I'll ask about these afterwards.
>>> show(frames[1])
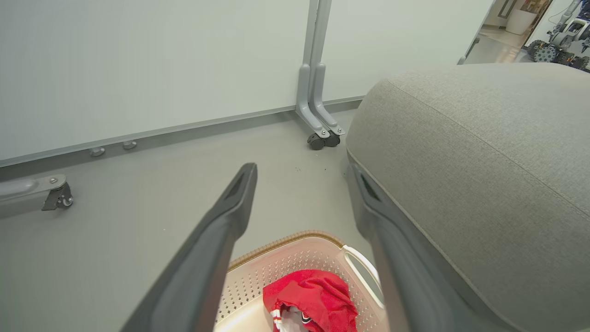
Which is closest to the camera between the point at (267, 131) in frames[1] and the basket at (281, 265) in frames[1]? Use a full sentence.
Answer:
Looking at the point at (267, 131) in frames[1] and the basket at (281, 265) in frames[1], what sits nearer the lens is the basket at (281, 265) in frames[1].
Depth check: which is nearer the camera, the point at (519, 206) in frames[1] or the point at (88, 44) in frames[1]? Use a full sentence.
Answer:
In the depth comparison of the point at (519, 206) in frames[1] and the point at (88, 44) in frames[1], the closer one is the point at (519, 206) in frames[1].
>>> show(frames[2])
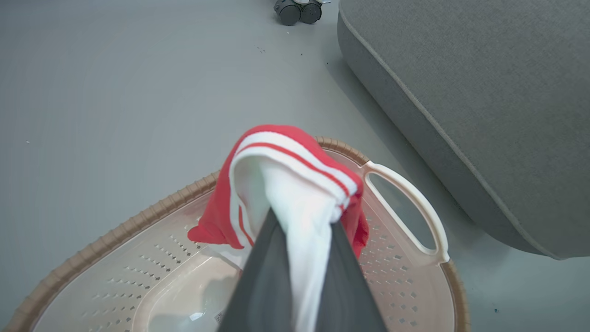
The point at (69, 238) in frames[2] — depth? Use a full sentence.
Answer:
The z-distance from the camera to the point at (69, 238) in frames[2] is 250mm.
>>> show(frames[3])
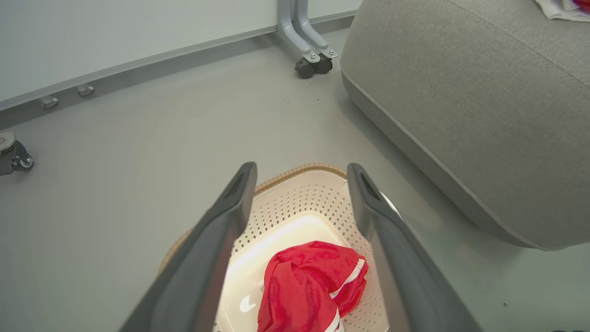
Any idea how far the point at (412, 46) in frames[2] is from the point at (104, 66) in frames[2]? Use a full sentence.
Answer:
The real-world distance between the point at (412, 46) in frames[2] and the point at (104, 66) in frames[2] is approximately 485mm.
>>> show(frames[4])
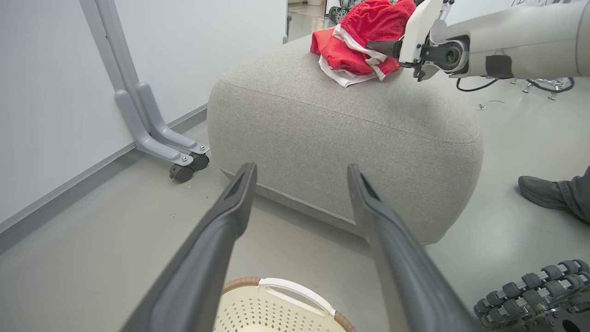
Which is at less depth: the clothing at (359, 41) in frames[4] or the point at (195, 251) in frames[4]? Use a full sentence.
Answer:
Looking at the clothing at (359, 41) in frames[4] and the point at (195, 251) in frames[4], what sits nearer the lens is the point at (195, 251) in frames[4].
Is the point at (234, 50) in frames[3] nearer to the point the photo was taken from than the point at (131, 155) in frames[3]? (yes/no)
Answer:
No.
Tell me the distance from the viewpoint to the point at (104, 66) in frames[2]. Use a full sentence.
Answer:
Measured from the camera, the point at (104, 66) in frames[2] is 354mm away.
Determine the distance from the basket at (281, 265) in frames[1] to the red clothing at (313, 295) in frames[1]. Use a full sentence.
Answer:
The estimated distance from the red clothing at (313, 295) in frames[1] to the basket at (281, 265) in frames[1] is 92mm.
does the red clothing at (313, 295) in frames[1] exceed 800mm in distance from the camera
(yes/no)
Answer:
No.
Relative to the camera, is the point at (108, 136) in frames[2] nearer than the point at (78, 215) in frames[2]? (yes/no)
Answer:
No.
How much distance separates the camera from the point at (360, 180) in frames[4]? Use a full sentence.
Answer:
The photo places the point at (360, 180) in frames[4] at a depth of 93mm.
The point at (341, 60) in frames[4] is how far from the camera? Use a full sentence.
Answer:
Measured from the camera, the point at (341, 60) in frames[4] is 395mm away.
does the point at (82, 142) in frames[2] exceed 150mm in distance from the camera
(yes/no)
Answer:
Yes.
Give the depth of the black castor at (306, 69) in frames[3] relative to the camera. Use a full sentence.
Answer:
The photo places the black castor at (306, 69) in frames[3] at a depth of 681mm.
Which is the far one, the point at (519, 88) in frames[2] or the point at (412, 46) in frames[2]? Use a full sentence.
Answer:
Between the point at (519, 88) in frames[2] and the point at (412, 46) in frames[2], the more distant from the lens is the point at (412, 46) in frames[2].
